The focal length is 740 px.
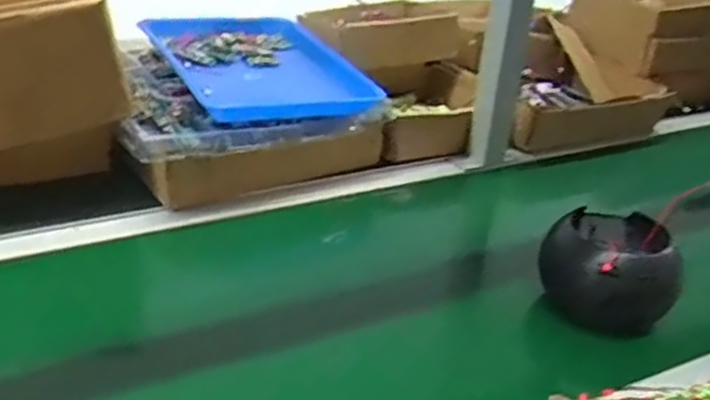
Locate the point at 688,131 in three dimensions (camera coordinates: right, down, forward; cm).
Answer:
(54.8, -11.2, 123.1)

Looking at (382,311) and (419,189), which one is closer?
(382,311)

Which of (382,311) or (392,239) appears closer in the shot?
(382,311)

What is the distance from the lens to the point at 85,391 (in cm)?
66.4

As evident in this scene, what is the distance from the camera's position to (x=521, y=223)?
1085 millimetres

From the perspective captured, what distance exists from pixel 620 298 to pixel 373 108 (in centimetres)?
40.0

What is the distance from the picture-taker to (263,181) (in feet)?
2.97

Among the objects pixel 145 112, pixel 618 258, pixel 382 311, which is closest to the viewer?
pixel 618 258

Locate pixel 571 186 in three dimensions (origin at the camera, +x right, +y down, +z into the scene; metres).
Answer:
(0.311, -0.019, 1.069)

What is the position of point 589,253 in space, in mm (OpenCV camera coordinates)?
(223, 50, 709)

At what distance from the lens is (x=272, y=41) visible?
114.0 centimetres

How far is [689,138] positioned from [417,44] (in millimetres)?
480

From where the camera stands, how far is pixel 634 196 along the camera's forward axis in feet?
4.03

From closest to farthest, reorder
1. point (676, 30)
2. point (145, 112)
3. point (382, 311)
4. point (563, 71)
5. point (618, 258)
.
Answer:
point (618, 258) → point (382, 311) → point (145, 112) → point (676, 30) → point (563, 71)

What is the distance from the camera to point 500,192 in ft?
3.40

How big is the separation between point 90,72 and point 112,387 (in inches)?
13.23

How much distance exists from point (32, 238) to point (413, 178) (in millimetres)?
488

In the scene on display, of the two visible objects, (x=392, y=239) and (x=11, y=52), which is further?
(x=392, y=239)

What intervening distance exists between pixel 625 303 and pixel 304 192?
41.5 cm

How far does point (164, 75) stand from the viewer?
101.1 cm

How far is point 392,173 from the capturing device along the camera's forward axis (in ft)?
3.29

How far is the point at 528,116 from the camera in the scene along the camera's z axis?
1064mm

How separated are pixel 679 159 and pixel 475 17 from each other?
0.43 meters
